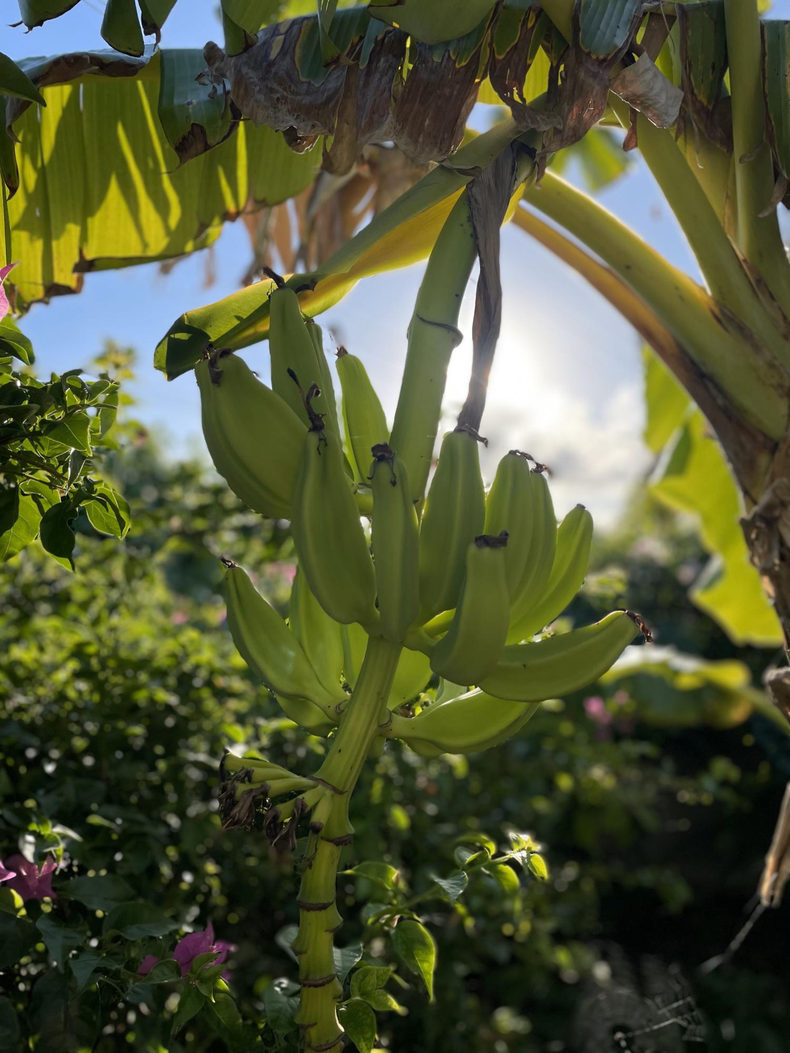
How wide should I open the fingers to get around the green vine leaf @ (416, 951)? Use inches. Roughly 1.3 inches.
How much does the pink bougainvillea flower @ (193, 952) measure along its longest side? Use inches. Around 3.4 inches long.
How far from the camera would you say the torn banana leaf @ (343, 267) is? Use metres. 0.809 metres, roughly.
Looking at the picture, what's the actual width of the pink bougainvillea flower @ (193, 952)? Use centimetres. 4.8 centimetres wide.
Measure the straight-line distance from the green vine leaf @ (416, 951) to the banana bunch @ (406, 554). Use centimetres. Looks like 36.3 centimetres.
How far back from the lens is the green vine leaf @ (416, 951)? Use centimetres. 83.3 centimetres, roughly.
